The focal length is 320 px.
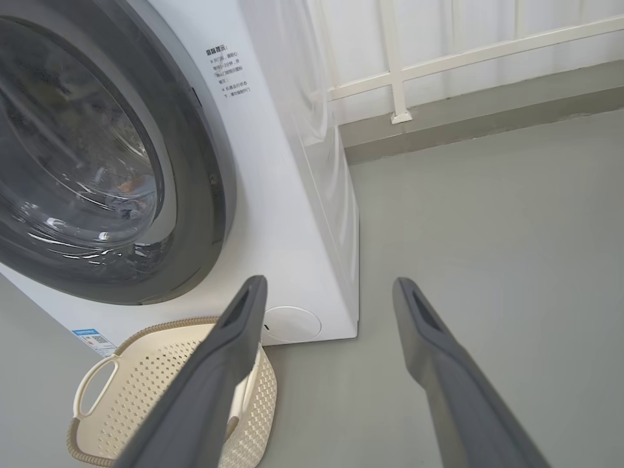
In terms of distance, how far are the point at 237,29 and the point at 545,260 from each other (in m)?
0.614

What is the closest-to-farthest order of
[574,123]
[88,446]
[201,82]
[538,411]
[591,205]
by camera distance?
[201,82]
[538,411]
[88,446]
[591,205]
[574,123]

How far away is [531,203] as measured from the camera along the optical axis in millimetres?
691

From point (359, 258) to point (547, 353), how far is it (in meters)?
0.373

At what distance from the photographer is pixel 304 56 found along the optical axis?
19.12 inches

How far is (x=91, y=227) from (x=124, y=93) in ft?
0.883

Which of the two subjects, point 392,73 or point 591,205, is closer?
point 591,205

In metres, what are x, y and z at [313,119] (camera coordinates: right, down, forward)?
(0.003, -0.170, 0.469)

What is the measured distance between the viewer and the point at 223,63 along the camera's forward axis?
30.0cm

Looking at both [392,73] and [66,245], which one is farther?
[392,73]

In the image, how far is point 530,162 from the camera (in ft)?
2.661

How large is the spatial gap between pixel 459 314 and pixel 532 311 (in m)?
0.110

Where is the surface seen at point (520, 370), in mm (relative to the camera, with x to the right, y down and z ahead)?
(294, 192, 435)

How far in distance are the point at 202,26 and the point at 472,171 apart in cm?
78.6

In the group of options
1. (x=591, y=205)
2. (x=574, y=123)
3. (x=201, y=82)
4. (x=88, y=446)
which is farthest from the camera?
(x=574, y=123)

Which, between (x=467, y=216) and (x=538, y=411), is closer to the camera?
(x=538, y=411)

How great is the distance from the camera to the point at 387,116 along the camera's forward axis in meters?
1.114

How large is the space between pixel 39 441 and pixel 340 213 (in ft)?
2.419

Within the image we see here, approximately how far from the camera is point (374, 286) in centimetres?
64.6

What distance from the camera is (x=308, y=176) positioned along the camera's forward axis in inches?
15.40

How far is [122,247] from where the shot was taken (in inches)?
17.79

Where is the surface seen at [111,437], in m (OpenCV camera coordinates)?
(-0.311, 0.317, 0.488)

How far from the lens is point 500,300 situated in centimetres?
53.0
